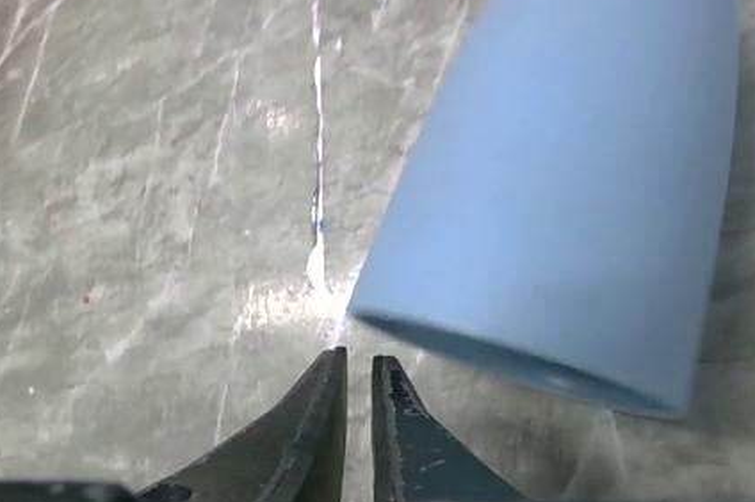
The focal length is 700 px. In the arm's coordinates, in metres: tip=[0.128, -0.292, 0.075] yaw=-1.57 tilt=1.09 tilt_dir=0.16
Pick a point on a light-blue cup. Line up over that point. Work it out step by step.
Light-blue cup: pixel (567, 143)
Going straight down, the gripper lands at: (427, 387)
Offset right in the image ≈ 0.046 m
Offset up in the image ≈ 0.042 m
Image right, in the arm's axes = (cos(yaw), sin(yaw)) = (cos(-1.57), sin(-1.57)) = (0.001, -1.000)
Image up, in the arm's axes = (-sin(yaw), cos(yaw)) = (1.000, 0.001)
Move = offset right · image right + offset up · image up = 0.046 · (0.001, -1.000) + 0.042 · (1.000, 0.001) = (0.042, -0.046) m
New position = tip + move = (0.128, -0.292) + (0.042, -0.046) = (0.170, -0.338) m
Distance to move = √(0.042² + (-0.046)²) = 0.062 m
Lined up to begin with (within 0.02 m)? 0.062 ≥ 0.02, so no
